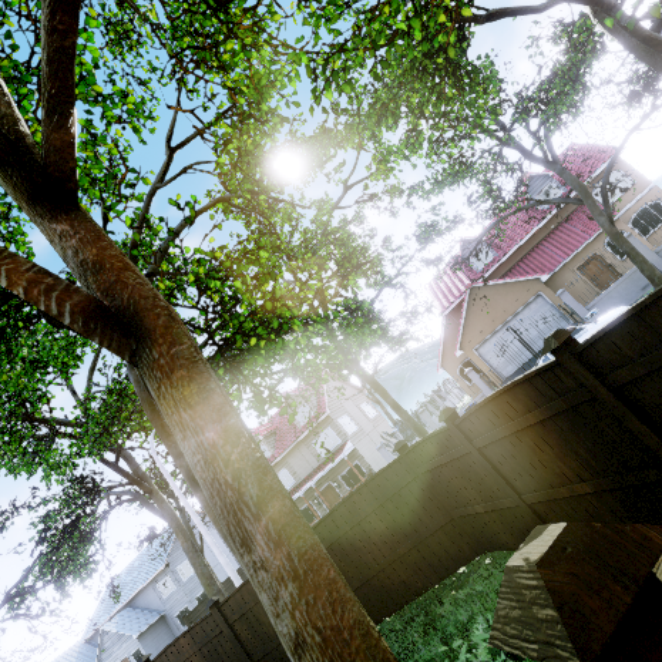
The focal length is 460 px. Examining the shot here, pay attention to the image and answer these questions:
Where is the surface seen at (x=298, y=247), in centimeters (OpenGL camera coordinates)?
(-191, 477, -2556)

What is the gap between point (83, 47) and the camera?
554 cm

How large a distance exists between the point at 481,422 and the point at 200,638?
10.1 m

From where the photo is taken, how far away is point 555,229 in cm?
3169

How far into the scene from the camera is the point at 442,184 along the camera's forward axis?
23.4 meters

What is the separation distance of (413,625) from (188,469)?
550 cm

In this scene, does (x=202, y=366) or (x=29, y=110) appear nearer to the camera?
(x=202, y=366)

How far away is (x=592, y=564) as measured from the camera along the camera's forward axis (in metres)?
0.95

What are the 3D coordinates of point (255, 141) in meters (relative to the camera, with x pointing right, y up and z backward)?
(-1.20, 2.98, -7.03)

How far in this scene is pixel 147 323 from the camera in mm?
3177

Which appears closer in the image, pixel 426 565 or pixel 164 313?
pixel 164 313

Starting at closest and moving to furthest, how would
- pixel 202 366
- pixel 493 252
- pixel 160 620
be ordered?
pixel 202 366
pixel 493 252
pixel 160 620

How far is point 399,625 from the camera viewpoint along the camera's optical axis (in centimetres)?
911

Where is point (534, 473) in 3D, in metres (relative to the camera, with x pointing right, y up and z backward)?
(2.80, -1.96, -6.48)

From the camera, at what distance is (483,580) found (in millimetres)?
8043

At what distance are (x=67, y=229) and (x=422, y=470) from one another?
7.80 metres

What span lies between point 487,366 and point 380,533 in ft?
66.6

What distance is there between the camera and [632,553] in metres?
0.95

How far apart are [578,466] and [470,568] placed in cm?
462

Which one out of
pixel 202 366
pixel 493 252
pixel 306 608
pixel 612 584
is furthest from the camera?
pixel 493 252

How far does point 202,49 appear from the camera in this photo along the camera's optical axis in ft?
19.3

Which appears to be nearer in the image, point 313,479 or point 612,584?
point 612,584

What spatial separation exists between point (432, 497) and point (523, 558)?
8971 millimetres
